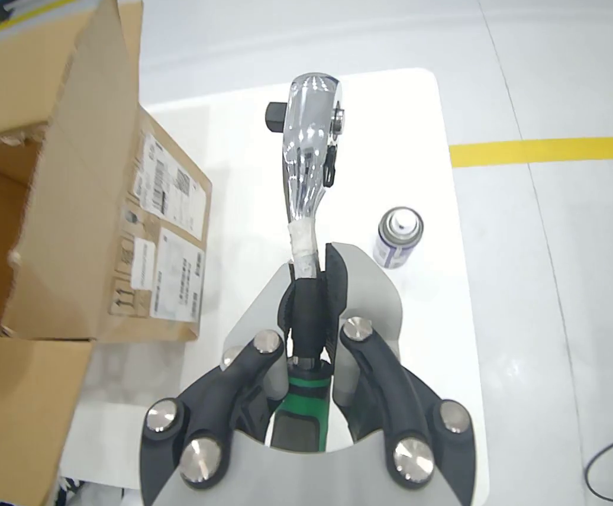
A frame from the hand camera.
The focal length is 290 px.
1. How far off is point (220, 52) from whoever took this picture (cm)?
145.6 centimeters
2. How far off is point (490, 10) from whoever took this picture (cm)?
120.7 centimeters
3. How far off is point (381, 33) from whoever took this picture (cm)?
128.8 centimeters
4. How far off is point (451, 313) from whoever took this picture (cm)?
33.4 centimeters
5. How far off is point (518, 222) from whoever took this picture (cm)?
90.2 centimeters
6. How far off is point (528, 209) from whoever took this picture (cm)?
90.7 centimeters
